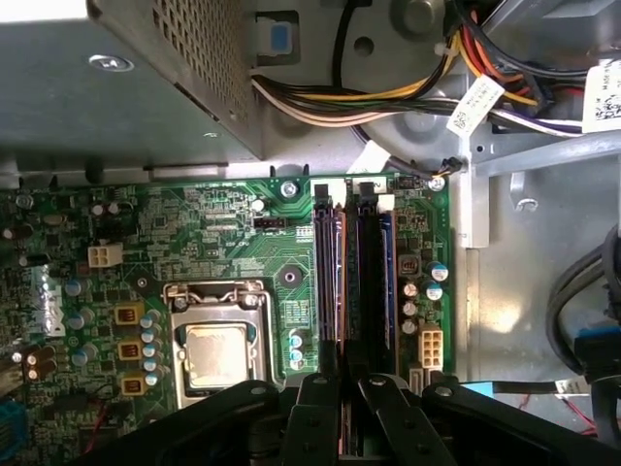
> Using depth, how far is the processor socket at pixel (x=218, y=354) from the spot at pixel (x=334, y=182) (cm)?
Approx. 10.2 cm
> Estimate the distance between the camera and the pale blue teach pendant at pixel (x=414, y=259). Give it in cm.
I'd need a view that shows the pale blue teach pendant, and this one doesn't.
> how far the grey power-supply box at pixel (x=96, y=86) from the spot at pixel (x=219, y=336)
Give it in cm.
Approx. 14.2 cm
